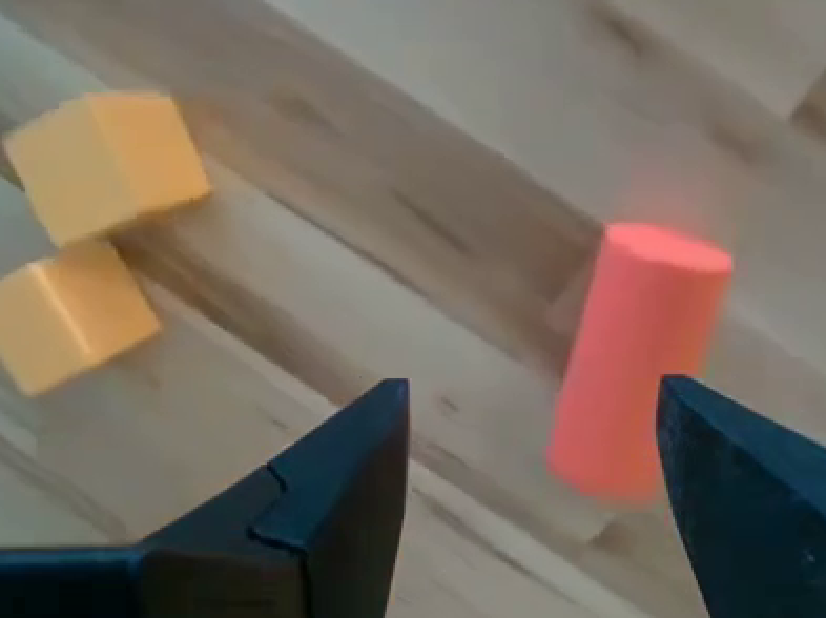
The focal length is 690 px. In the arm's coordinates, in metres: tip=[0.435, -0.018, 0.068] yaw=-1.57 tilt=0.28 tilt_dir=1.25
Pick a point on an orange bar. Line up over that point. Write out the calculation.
Orange bar: at (661, 272)
Spot straight below the gripper: (581, 303)
Error right in the picture ≈ 0.017 m
Error up in the picture ≈ 0.011 m
Picture right, in the arm's axes = (cos(yaw), sin(yaw)) = (cos(-1.57), sin(-1.57)) = (0.001, -1.000)
Picture up, in the arm's axes = (-sin(yaw), cos(yaw)) = (1.000, 0.001)
Move = error right · picture right + error up · picture up = 0.017 · (0.001, -1.000) + 0.011 · (1.000, 0.001) = (0.011, -0.017) m
Goal = tip + move = (0.435, -0.018) + (0.011, -0.017) = (0.446, -0.035) m
Length of the move = √(0.011² + (-0.017)²) = 0.02025 m
Lined up already (within 0.02 m)? 0.02025 ≥ 0.02, so no
